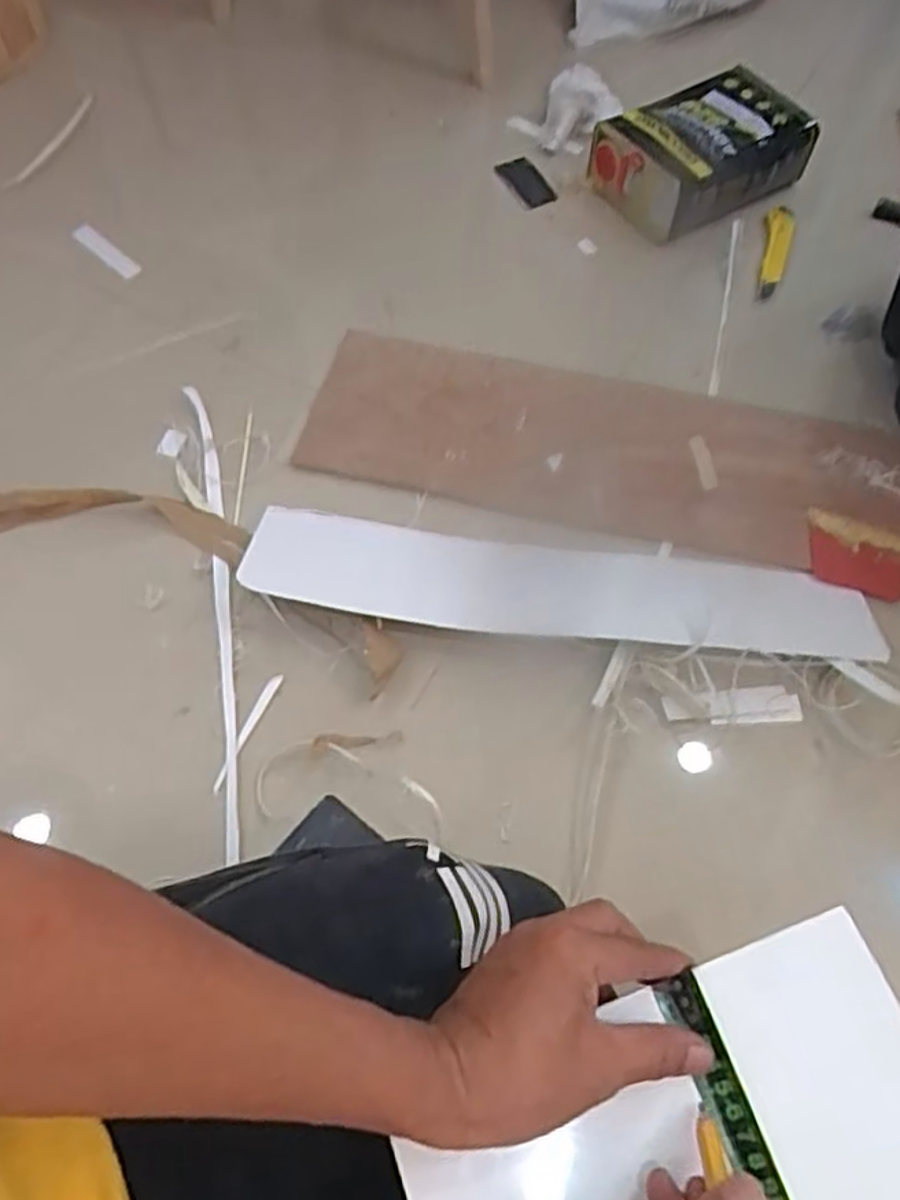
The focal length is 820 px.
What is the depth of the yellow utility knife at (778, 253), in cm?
105.9
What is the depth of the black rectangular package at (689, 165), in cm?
107.7
